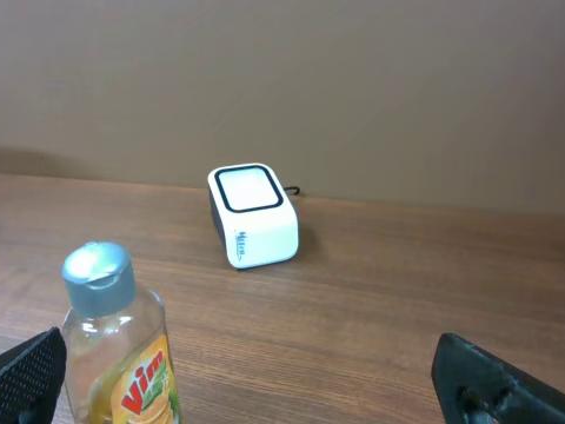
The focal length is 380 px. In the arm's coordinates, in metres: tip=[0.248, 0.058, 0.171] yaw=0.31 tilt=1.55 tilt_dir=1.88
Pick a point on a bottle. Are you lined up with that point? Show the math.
Bottle: pixel (120, 388)
Where the gripper would land if it went straight down: below the picture
Error right in the picture ≈ -0.068 m
Error up in the picture ≈ 0.064 m
Picture right, in the arm's axes = (cos(yaw), sin(yaw)) = (cos(0.31), sin(0.31)) = (0.952, 0.305)
Picture up, in the arm's axes = (-sin(yaw), cos(yaw)) = (-0.305, 0.952)
Move = error right × picture right + error up × picture up = -0.068 × (0.952, 0.305) + 0.064 × (-0.305, 0.952) = (-0.084, 0.040) m
Goal = tip + move = (0.248, 0.058) + (-0.084, 0.040) = (0.164, 0.098) m
Length of the move = √((-0.084)² + 0.040²) = 0.093 m
Lined up (within 0.02 m)? 0.093 ≥ 0.02, so no
